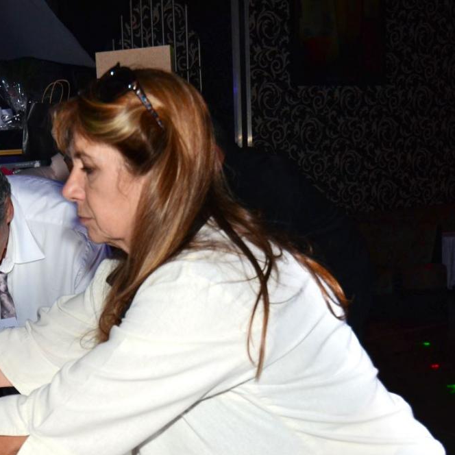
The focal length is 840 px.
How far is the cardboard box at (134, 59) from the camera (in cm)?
270.3
